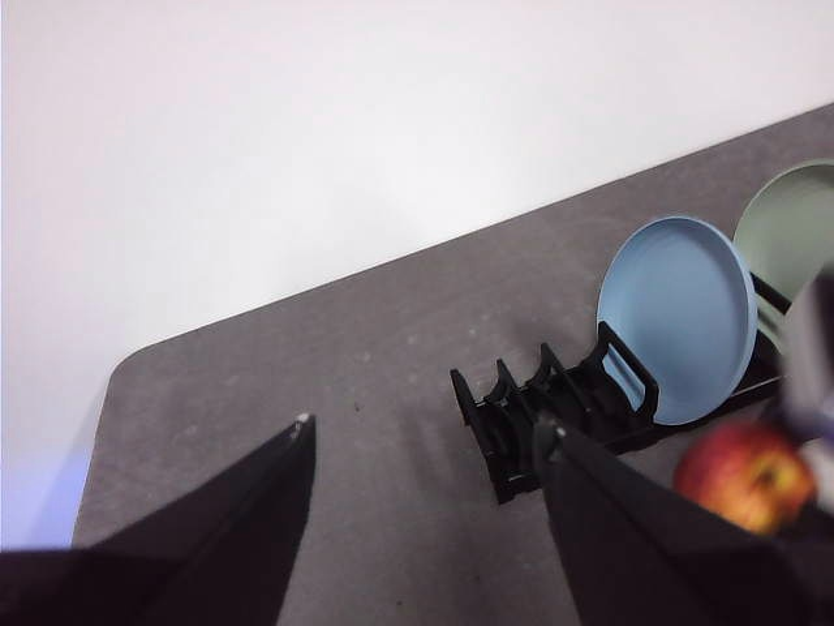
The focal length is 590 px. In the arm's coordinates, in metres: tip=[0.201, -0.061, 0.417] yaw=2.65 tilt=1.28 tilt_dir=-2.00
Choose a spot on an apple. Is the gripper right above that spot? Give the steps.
Apple: at (746, 475)
Where the gripper would land: below the picture
Error right in the picture ~ 0.155 m
Error up in the picture ~ 0.151 m
Picture right, in the arm's axes = (cos(yaw), sin(yaw)) = (cos(2.65), sin(2.65)) = (-0.882, 0.472)
Picture up, in the arm's axes = (-sin(yaw), cos(yaw)) = (-0.472, -0.882)
Move = error right * picture right + error up * picture up = 0.155 * (-0.882, 0.472) + 0.151 * (-0.472, -0.882) = (-0.208, -0.060) m
Target = tip + move = (0.201, -0.061) + (-0.208, -0.060) = (-0.007, -0.121) m
Distance to move = sqrt((-0.208)**2 + (-0.060)**2) = 0.216 m
Lined up (within 0.02 m)? 0.216 >= 0.02, so no
